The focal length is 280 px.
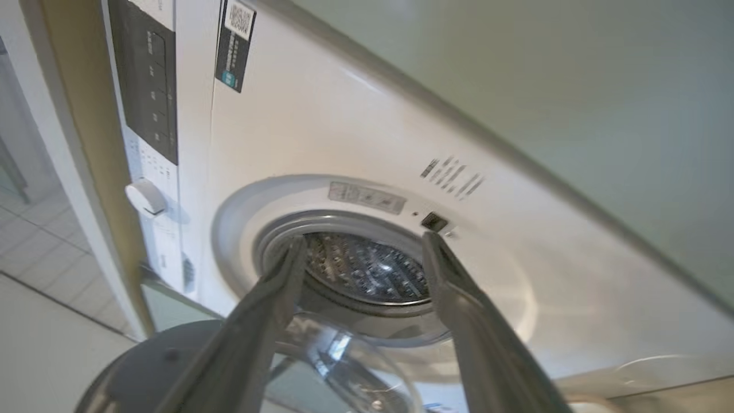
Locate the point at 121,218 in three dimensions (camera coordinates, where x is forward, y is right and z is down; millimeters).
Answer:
(364, -325, 16)

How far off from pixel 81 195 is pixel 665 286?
2.018 ft

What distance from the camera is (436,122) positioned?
200mm

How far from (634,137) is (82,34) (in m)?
0.455

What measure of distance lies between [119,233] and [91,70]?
0.212 meters

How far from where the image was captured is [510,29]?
161 mm

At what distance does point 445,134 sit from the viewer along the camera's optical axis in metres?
0.202

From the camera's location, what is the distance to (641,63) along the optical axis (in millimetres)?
149

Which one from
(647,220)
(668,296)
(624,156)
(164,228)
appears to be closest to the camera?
(624,156)

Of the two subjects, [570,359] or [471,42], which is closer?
[471,42]

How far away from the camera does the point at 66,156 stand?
0.950 feet

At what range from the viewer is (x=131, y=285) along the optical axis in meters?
0.422

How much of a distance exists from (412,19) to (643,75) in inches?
5.44

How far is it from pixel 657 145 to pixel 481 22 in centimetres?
13.8

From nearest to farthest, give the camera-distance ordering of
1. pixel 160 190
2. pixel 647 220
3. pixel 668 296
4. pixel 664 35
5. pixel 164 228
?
pixel 664 35
pixel 647 220
pixel 668 296
pixel 160 190
pixel 164 228

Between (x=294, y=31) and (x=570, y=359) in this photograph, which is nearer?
(x=294, y=31)

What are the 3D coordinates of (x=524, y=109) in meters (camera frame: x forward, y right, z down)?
(0.186, 0.106, -0.065)

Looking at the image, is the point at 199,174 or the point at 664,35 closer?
the point at 664,35

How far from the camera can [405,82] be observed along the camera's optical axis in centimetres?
20.1

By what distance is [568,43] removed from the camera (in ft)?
0.510

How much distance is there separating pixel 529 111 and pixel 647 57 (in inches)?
2.52

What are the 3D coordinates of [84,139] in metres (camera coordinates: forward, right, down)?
(0.289, -0.302, -0.072)

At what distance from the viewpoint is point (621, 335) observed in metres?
0.293
